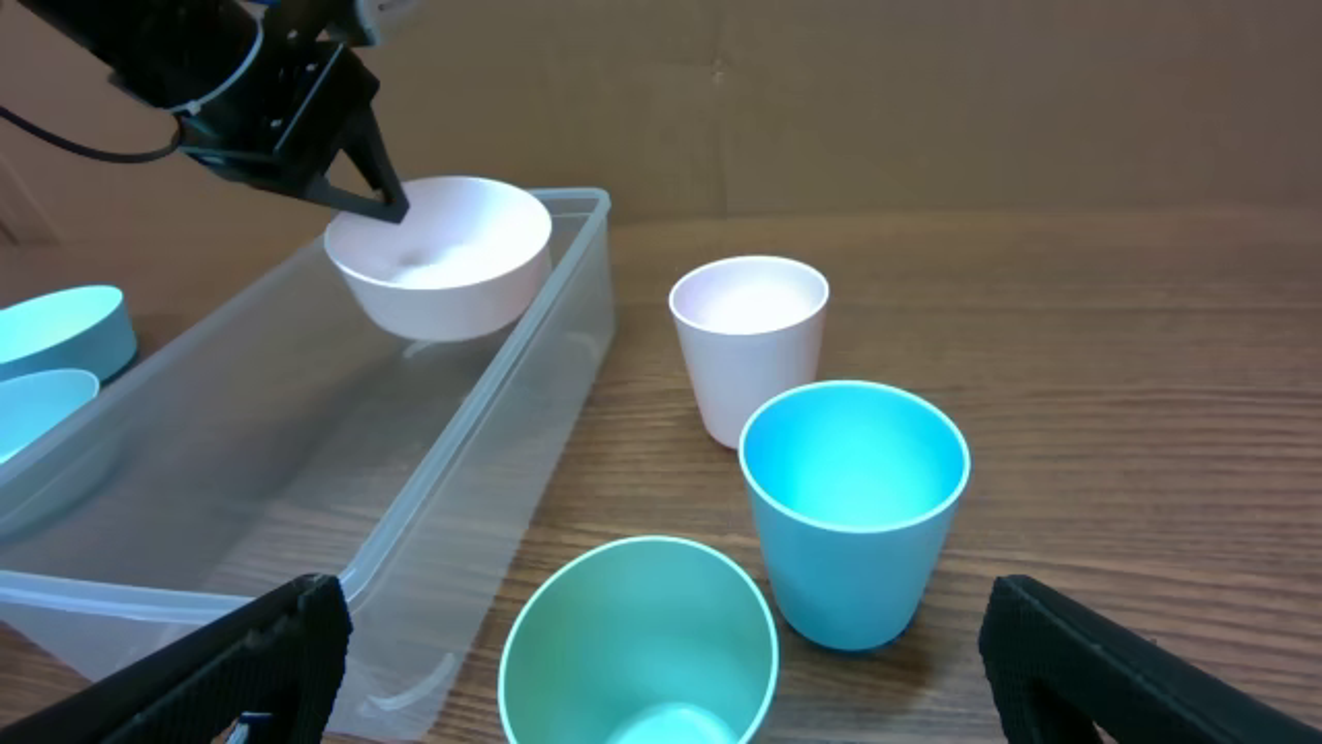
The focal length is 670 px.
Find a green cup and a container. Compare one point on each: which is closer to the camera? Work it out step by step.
Green cup: at (641, 662), depth: about 23.0 cm
Container: at (333, 447), depth: about 41.0 cm
Depths: 23.0 < 41.0
Closer to the camera: green cup
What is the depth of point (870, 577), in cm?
22.0
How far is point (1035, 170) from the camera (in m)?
0.541
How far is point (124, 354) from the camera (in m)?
0.520
